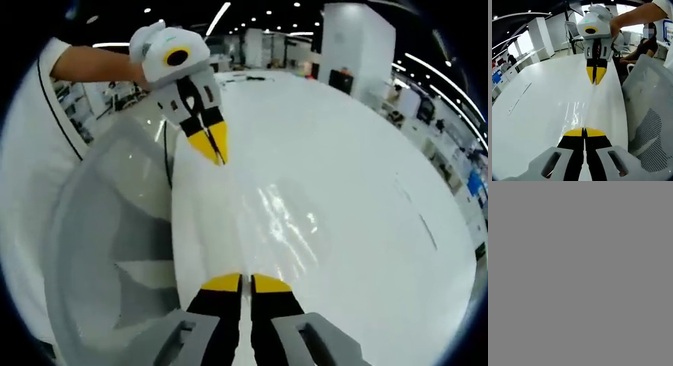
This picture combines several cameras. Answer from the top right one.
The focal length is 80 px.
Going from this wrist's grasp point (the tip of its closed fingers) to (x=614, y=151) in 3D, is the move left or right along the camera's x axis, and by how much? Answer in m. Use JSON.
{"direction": "right", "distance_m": 0.029}

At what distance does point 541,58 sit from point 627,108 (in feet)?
14.430

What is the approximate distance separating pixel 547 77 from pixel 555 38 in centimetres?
448.2

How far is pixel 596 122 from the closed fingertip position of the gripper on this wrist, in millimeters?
124

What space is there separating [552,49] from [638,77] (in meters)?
4.667

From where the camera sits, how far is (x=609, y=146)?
0.060 metres

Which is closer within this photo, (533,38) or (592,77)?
(592,77)

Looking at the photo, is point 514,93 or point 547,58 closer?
point 514,93

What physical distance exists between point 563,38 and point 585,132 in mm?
4759

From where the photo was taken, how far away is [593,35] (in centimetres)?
16.3

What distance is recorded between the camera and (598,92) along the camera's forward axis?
31.7 centimetres

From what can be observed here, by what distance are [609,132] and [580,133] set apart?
15.0cm

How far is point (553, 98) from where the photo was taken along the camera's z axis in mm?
344

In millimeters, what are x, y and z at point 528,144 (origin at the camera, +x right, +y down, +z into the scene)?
(-202, 199, 193)

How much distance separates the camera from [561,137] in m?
0.212

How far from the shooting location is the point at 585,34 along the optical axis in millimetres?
162

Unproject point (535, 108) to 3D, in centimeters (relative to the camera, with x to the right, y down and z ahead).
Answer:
(-21.7, 8.3, 32.0)

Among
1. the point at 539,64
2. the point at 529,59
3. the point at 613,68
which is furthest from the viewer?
the point at 529,59

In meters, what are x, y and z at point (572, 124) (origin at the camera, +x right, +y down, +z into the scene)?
(-0.034, 0.109, 0.240)

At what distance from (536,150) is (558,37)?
4.849 m

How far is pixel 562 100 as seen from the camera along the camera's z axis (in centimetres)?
32.5

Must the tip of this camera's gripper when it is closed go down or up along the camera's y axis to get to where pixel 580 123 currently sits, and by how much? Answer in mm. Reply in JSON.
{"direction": "down", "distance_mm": 52}

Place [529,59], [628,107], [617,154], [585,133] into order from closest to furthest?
[617,154], [585,133], [628,107], [529,59]

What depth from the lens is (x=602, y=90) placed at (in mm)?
325

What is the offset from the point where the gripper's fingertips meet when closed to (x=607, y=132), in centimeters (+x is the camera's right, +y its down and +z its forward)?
(7.3, 6.8, 7.5)

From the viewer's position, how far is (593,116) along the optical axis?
9.74 inches

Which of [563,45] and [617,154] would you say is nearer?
[617,154]
